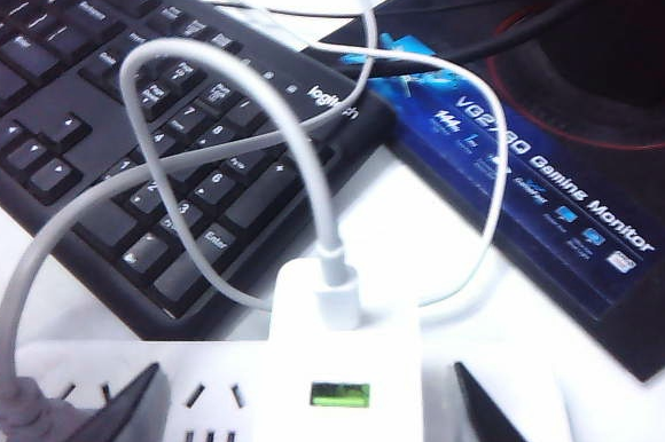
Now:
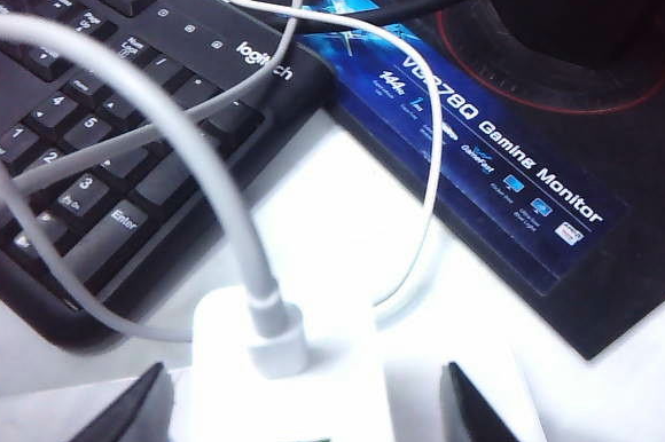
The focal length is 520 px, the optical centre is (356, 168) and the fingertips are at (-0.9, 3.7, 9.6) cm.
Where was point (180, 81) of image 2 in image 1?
[261, 121]
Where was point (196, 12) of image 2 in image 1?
[274, 60]
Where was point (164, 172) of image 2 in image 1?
[249, 199]
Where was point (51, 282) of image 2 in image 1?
[153, 293]
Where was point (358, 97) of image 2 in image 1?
[416, 134]
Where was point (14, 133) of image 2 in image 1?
[122, 165]
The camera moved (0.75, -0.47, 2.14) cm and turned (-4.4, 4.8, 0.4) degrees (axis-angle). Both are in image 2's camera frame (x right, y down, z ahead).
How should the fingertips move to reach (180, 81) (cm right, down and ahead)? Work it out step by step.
Match in image 1: (261, 121)
Lens distortion: small
Corrected for the turn = (261, 121) rotated by (4.4, -4.8, -0.4) degrees = (213, 80)
Disparity in x = 213 - 180 = 33 px
Pixels from centre = 213 - 356 = -143 px
Depth = (focal length * move right - pixels from centre * move ahead) / disparity = (520 * 0.75 - (-143) * 2.14) / 33 = (390 - (-306.02)) / 33 = 696.02 / 33 = 21.1 cm
Right of the camera = (x - centre x) * depth / focal length = (180 - 356) * 21.1 / 520 = -7.1 cm
Down from the camera = (y - centre y) * depth / focal length = (81 - 168) * 21.1 / 520 = -3.5 cm
Offset = (right, down, depth) - fingertips = (-7.1, -3.5, 21.1) - (-0.9, 3.7, 9.6) = (-6.2, -7.2, 11.5) cm
Between the fingers? no
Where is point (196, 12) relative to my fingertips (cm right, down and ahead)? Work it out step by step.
Match in image 1: (274, 60)
Lens distortion: small
Corrected for the turn = (274, 60) rotated by (4.4, -4.8, -0.4) degrees = (226, 16)
Disparity in x = 226 - 196 = 30 px
Pixels from centre = 226 - 356 = -130 px
Depth = (focal length * move right - pixels from centre * move ahead) / disparity = (520 * 0.75 - (-130) * 2.14) / 30 = (390 - (-278.2)) / 30 = 668.2 / 30 = 22.3 cm
Right of the camera = (x - centre x) * depth / focal length = (196 - 356) * 22.3 / 520 = -6.9 cm
Down from the camera = (y - centre y) * depth / focal length = (12 - 168) * 22.3 / 520 = -6.7 cm
Offset = (right, down, depth) - fingertips = (-6.9, -6.7, 22.3) - (-0.9, 3.7, 9.6) = (-6.0, -10.4, 12.7) cm
Between the fingers? no
